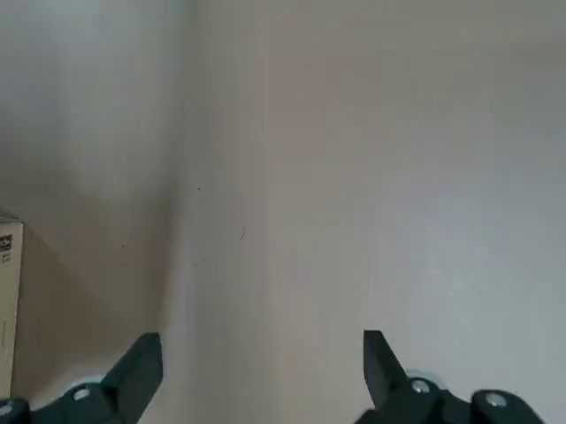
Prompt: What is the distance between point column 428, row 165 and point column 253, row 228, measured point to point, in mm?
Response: approx. 282mm

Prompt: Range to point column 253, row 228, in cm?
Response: approx. 53cm

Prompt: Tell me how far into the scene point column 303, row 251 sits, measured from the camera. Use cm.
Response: approx. 53cm

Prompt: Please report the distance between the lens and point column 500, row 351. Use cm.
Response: approx. 54cm

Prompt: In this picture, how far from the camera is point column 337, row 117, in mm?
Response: approx. 512mm

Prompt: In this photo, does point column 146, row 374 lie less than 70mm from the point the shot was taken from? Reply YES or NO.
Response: NO

